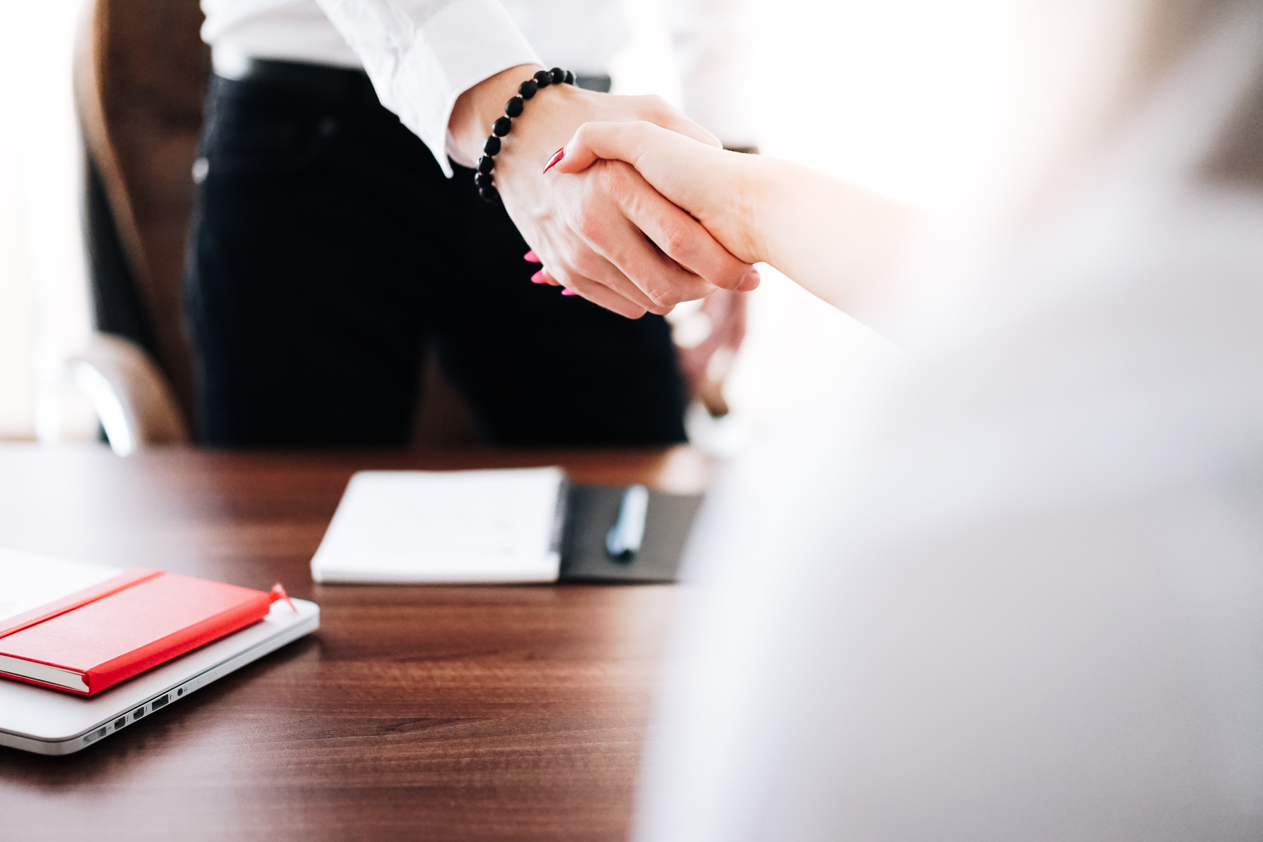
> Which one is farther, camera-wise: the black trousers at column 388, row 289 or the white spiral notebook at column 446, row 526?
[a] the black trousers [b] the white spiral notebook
a
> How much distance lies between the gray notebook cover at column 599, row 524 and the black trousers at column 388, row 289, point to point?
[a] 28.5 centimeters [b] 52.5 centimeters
a
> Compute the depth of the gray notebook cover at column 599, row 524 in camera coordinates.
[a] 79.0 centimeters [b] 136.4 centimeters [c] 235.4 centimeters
a
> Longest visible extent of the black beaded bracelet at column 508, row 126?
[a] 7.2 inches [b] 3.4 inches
b
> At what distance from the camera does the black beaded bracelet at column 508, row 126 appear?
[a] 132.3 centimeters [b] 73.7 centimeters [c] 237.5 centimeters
b
